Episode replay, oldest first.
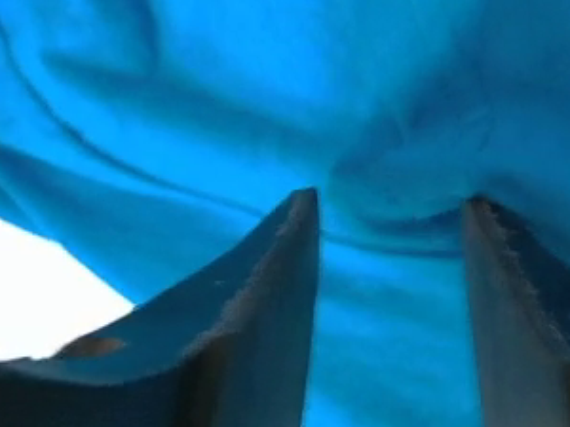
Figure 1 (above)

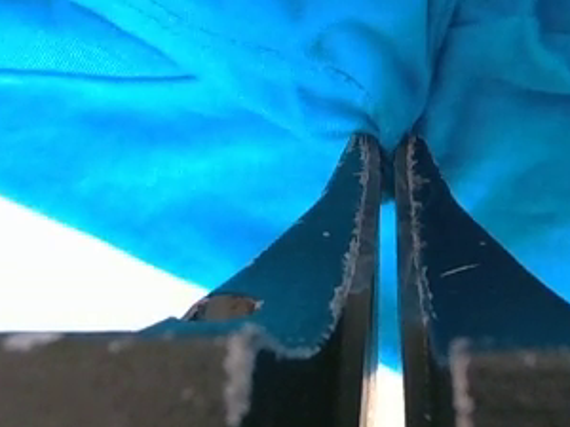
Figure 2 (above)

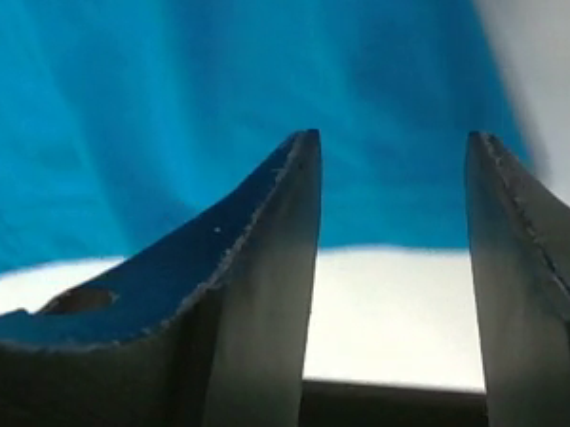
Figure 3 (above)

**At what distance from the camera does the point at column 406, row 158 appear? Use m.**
around 0.19 m

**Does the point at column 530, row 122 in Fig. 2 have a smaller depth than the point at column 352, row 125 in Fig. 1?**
yes

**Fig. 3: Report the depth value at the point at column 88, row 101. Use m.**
around 0.22 m

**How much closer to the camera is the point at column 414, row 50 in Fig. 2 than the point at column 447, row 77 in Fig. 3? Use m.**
0.03 m

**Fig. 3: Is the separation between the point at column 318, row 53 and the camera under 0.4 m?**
yes

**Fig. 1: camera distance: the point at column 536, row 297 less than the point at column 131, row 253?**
yes

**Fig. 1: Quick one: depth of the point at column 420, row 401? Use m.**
around 0.18 m

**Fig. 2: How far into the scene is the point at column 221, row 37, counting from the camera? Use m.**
around 0.16 m

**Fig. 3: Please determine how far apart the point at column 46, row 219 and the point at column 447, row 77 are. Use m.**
around 0.15 m

